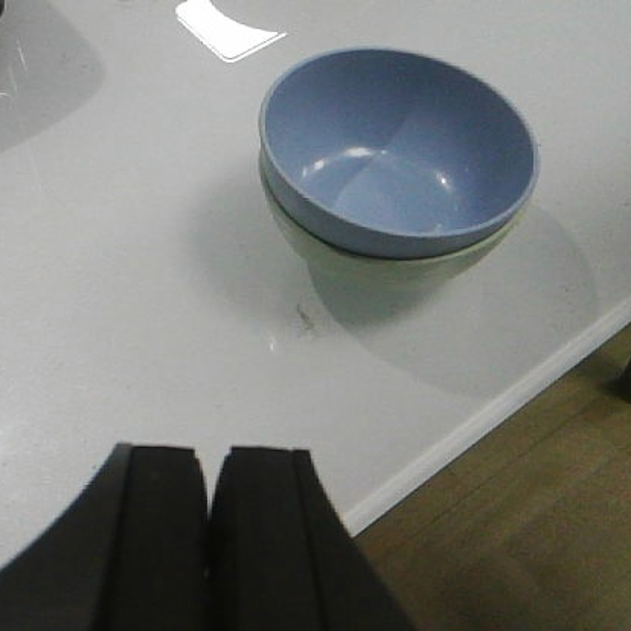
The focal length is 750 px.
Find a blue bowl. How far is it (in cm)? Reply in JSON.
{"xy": [397, 156], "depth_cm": 41.7}
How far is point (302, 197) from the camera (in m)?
0.33
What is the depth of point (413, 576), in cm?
106.3
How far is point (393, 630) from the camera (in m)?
0.08
